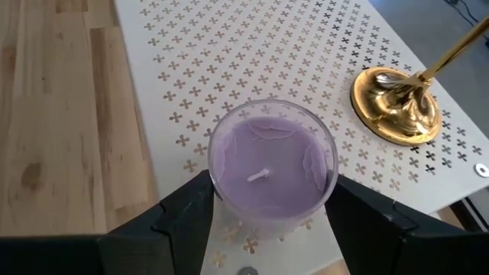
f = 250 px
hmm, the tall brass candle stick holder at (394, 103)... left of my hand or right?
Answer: It's right for the tall brass candle stick holder at (394, 103).
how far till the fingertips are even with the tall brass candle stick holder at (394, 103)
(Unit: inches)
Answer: Estimated 2.7 inches.
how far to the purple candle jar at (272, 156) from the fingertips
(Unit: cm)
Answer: About 1.2 centimeters straight-line.
